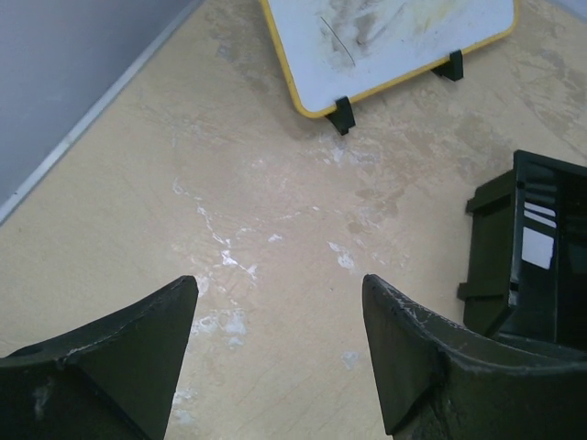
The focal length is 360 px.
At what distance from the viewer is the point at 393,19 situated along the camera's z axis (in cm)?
35.4

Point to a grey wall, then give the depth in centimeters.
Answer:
(65, 55), 33.3 centimeters

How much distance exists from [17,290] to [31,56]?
0.677 ft

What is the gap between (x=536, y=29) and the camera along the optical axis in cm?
44.8

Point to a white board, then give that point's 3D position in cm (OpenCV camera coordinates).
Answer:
(404, 37), at (10.9, -19.1, 36.3)

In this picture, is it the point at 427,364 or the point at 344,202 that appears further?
the point at 344,202

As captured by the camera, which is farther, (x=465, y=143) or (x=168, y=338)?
(x=465, y=143)

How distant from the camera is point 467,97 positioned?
0.413 metres

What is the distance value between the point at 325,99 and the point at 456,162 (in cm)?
16.4

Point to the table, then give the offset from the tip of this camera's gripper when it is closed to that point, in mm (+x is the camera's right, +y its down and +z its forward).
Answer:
[275, 202], offset (-14, -46, 209)

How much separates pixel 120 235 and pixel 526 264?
1.339 feet

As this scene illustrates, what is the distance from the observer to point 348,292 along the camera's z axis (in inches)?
13.59

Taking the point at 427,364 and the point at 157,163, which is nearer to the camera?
the point at 427,364

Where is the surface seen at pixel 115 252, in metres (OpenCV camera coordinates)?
(-0.170, 0.027, 0.329)

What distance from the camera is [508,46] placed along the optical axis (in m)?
0.437

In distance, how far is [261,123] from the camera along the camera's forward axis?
1.231ft

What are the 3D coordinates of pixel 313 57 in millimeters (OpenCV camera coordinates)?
(14, -156, 334)

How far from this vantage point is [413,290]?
1.160 feet

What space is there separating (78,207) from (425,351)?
1.151ft

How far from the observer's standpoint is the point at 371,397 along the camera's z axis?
326 millimetres

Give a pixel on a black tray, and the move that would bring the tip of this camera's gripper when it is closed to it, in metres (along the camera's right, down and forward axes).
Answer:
(541,247), offset (0.266, 0.001, 0.226)
